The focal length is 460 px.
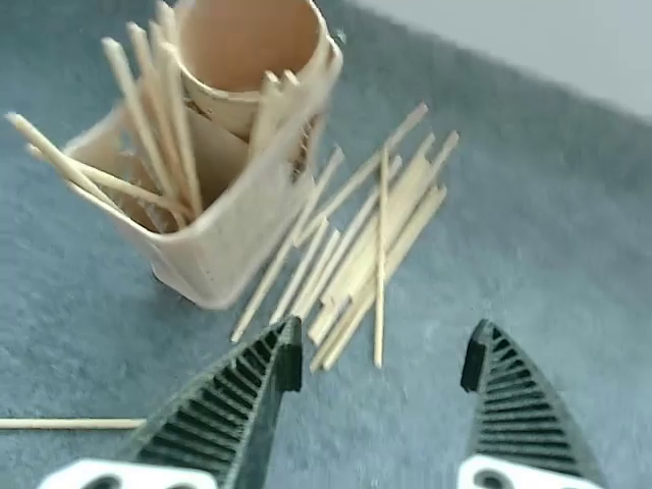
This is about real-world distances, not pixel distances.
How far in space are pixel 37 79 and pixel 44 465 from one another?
0.329 m

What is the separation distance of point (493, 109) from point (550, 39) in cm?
8.2

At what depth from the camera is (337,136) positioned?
435 mm

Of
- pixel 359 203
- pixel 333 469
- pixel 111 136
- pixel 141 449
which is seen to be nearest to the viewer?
pixel 141 449

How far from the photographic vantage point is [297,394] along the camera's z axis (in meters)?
0.338

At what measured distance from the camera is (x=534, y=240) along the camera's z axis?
0.411 metres

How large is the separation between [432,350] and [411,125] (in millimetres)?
218

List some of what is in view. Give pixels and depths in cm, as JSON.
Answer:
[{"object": "loose chopsticks", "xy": [378, 256], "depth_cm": 38.8}]

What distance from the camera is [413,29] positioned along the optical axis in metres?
0.497

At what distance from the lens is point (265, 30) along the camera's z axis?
27.0 centimetres

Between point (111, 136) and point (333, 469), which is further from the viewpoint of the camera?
point (333, 469)

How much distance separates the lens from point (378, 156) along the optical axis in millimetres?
431

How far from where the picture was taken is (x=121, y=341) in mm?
337

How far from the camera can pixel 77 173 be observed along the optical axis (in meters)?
0.221

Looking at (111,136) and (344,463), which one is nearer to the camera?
(111,136)

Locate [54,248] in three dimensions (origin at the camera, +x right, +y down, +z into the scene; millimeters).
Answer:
(-218, 2, 356)

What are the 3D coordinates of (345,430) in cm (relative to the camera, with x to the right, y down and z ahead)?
(0.6, 13.4, 33.2)

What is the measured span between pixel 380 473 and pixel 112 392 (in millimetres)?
197
